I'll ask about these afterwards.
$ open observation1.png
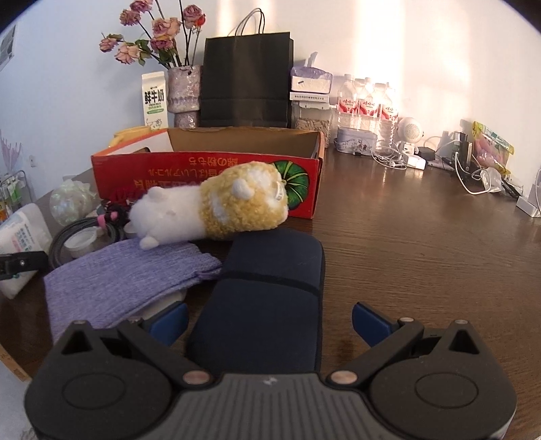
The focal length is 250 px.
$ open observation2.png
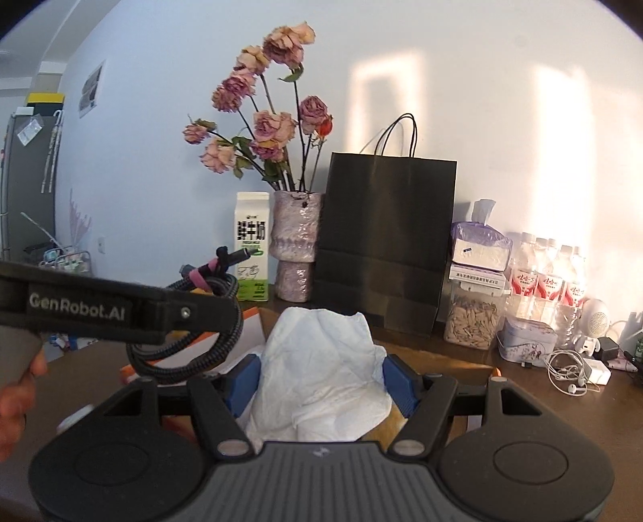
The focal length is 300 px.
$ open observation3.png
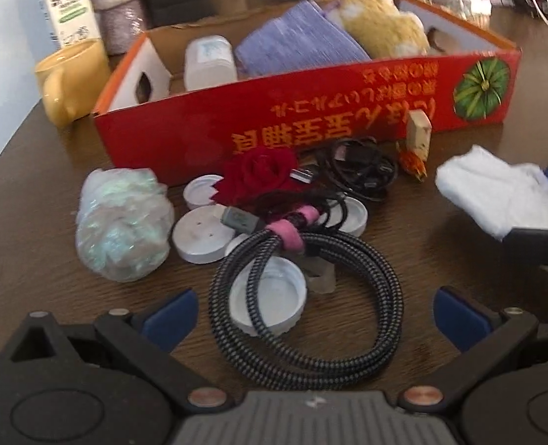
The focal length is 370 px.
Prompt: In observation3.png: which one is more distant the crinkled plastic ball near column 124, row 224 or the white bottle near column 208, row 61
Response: the white bottle

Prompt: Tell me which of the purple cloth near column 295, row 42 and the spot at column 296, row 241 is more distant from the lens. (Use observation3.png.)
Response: the purple cloth near column 295, row 42

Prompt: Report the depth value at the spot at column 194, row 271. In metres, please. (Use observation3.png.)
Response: 0.212m

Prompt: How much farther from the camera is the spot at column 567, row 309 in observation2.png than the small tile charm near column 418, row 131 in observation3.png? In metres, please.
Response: 0.230m

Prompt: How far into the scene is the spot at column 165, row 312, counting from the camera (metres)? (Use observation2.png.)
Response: 0.098m

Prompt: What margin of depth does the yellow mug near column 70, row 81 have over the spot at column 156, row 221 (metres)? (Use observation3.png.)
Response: 0.167m

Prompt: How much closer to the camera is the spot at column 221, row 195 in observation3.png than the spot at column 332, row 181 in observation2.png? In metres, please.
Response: 0.344m

